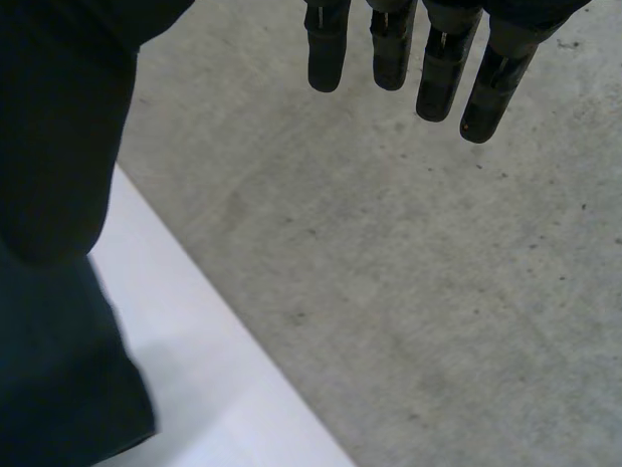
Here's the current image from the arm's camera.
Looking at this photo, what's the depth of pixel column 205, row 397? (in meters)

Roughly 0.404m.

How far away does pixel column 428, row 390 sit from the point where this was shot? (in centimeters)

Maybe 52.6cm.

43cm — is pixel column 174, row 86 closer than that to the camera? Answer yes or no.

no

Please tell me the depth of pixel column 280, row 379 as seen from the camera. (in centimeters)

The camera is 55.8cm from pixel column 280, row 379.

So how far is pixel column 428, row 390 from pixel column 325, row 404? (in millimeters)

Somewhere around 144mm.

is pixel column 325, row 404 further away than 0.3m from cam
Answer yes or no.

yes

